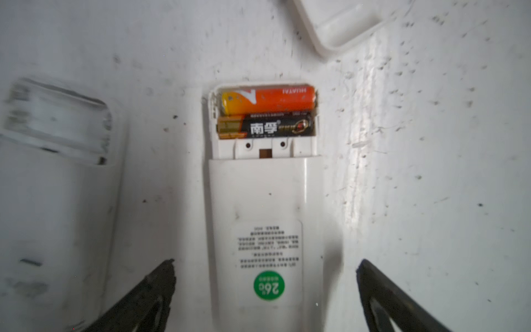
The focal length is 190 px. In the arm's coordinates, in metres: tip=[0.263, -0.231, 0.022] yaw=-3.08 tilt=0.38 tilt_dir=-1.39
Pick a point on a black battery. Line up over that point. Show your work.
Black battery: pixel (267, 128)
Going straight down, the gripper lands at: (262, 269)
Offset right in the picture ≈ 0.002 m
Offset up in the picture ≈ 0.066 m
Picture right, in the arm's axes = (cos(yaw), sin(yaw)) = (cos(-3.08), sin(-3.08)) = (-0.998, -0.062)
Picture up, in the arm's axes = (-sin(yaw), cos(yaw)) = (0.062, -0.998)
Move = offset right * picture right + offset up * picture up = 0.002 * (-0.998, -0.062) + 0.066 * (0.062, -0.998) = (0.002, -0.066) m
Target = tip + move = (0.263, -0.231) + (0.002, -0.066) = (0.265, -0.297) m
Length of the move = sqrt(0.002^2 + (-0.066)^2) = 0.066 m
Lined up already (within 0.02 m)? 0.066 >= 0.02, so no
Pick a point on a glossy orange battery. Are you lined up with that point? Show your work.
Glossy orange battery: pixel (267, 99)
Going straight down, the gripper lands at: (262, 269)
Offset right in the picture ≈ 0.002 m
Offset up in the picture ≈ 0.078 m
Picture right, in the arm's axes = (cos(yaw), sin(yaw)) = (cos(-3.08), sin(-3.08)) = (-0.998, -0.062)
Picture up, in the arm's axes = (-sin(yaw), cos(yaw)) = (0.062, -0.998)
Move = offset right * picture right + offset up * picture up = 0.002 * (-0.998, -0.062) + 0.078 * (0.062, -0.998) = (0.003, -0.078) m
Target = tip + move = (0.263, -0.231) + (0.003, -0.078) = (0.266, -0.309) m
Length of the move = sqrt(0.003^2 + (-0.078)^2) = 0.078 m
Lined up (within 0.02 m)? 0.078 >= 0.02, so no
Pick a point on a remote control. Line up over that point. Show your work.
Remote control: pixel (263, 224)
Going straight down, the gripper lands at: (262, 269)
Offset right in the picture ≈ 0.001 m
Offset up in the picture ≈ 0.025 m
Picture right, in the arm's axes = (cos(yaw), sin(yaw)) = (cos(-3.08), sin(-3.08)) = (-0.998, -0.062)
Picture up, in the arm's axes = (-sin(yaw), cos(yaw)) = (0.062, -0.998)
Move = offset right * picture right + offset up * picture up = 0.001 * (-0.998, -0.062) + 0.025 * (0.062, -0.998) = (0.001, -0.025) m
Target = tip + move = (0.263, -0.231) + (0.001, -0.025) = (0.264, -0.256) m
Length of the move = sqrt(0.001^2 + (-0.025)^2) = 0.025 m
Lined up already (within 0.02 m)? 0.025 >= 0.02, so no
